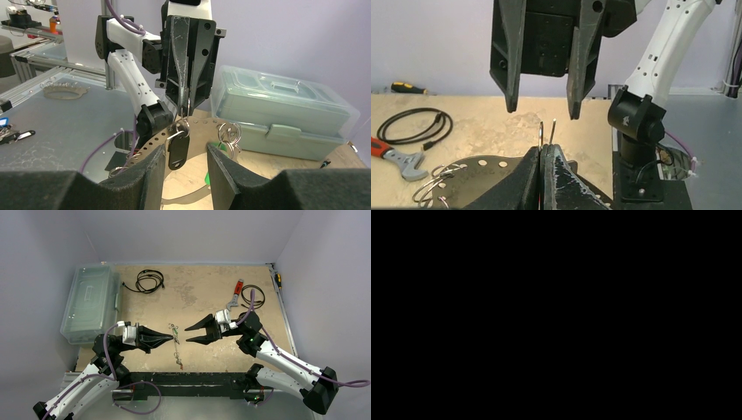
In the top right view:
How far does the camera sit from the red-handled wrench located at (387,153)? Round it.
approximately 66 cm

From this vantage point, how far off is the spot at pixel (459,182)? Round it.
approximately 58 cm

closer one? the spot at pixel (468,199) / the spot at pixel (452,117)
the spot at pixel (468,199)

